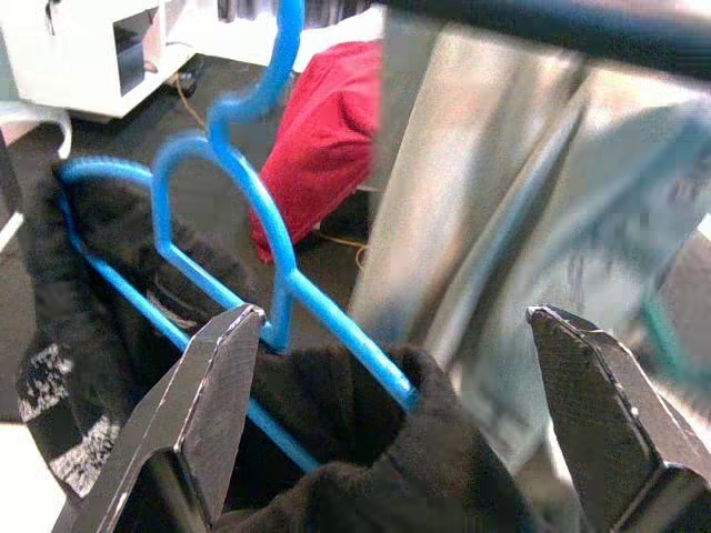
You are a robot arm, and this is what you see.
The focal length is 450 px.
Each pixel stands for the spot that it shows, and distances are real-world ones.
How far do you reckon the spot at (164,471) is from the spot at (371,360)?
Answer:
0.078 metres.
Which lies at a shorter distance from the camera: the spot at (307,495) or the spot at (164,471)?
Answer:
The spot at (164,471).
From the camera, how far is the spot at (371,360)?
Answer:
0.137 metres.
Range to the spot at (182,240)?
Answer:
0.210 metres.
